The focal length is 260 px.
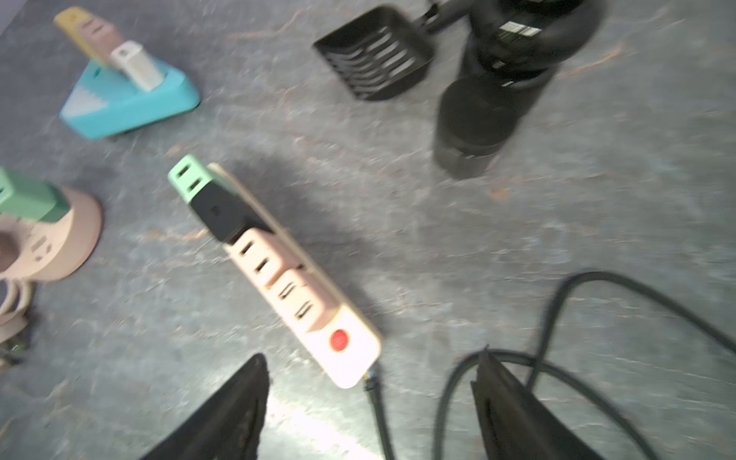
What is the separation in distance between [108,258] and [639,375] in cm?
53.0

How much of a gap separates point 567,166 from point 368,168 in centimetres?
20.3

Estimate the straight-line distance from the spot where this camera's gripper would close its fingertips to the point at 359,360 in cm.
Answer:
12.8

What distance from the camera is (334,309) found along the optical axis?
0.207 meters

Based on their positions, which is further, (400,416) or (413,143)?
(413,143)

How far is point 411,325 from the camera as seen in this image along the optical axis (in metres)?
0.241

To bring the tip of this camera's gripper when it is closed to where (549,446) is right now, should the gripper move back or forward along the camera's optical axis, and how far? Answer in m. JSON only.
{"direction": "back", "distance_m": 0.042}

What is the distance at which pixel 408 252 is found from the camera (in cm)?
25.8

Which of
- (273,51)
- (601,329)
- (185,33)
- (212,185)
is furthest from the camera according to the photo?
(185,33)

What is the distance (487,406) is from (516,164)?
246 mm

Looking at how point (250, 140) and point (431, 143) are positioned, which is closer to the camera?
point (431, 143)

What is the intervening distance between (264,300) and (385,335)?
0.124 meters

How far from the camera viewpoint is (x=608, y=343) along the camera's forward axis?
224mm

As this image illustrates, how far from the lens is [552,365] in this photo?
0.730ft

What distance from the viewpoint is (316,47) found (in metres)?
0.290

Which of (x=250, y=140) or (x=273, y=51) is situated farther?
(x=273, y=51)

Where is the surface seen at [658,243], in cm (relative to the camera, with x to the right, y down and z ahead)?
(26.9, 1.6, 23.9)

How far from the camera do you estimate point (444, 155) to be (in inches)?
9.71

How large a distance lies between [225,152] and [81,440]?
0.973 ft

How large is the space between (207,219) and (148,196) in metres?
0.171

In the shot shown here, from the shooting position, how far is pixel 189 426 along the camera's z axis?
65 mm

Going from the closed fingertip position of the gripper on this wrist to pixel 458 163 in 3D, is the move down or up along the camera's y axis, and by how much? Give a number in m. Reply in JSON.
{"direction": "up", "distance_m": 0.104}

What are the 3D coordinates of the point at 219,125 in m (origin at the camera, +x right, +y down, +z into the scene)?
(-0.183, -0.114, 0.317)

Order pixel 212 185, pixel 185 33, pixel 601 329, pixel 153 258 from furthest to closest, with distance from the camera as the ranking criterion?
pixel 185 33 > pixel 153 258 > pixel 601 329 > pixel 212 185

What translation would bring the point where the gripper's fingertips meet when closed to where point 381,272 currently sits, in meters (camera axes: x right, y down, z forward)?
(0.013, -0.007, 0.160)

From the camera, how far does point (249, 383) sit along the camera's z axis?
83 mm

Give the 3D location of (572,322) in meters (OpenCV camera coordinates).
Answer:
(0.182, 0.081, 0.230)
